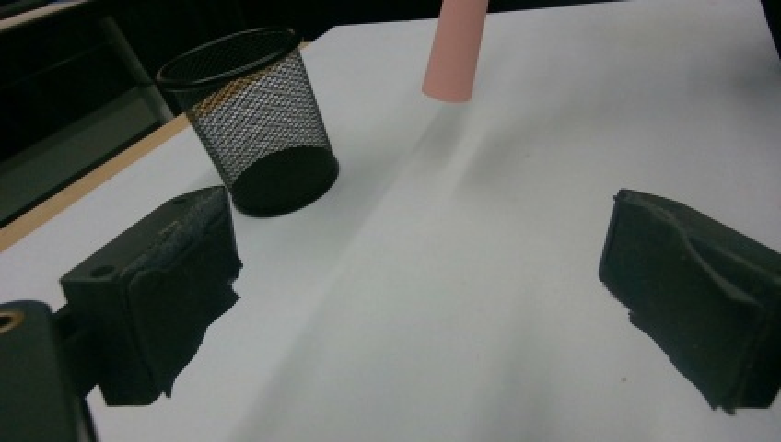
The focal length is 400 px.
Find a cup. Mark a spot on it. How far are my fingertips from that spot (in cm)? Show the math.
Where the fingertips would meet: at (426, 243), depth ≈ 11.2 cm
Cup: at (236, 85), depth ≈ 22.1 cm
Ahead = object depth - fingertip depth = 22.1 - 11.2 = 10.9 cm
Right of the fingertips ≈ -9.5 cm
Down from the fingertips ≈ -8.2 cm
Total distance = √(ahead² + right² + down²) = √(10.9² + (-9.5)² + (-8.2)²) = 16.6 cm
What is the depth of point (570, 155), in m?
0.26
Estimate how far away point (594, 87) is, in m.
0.32
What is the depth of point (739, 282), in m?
0.06
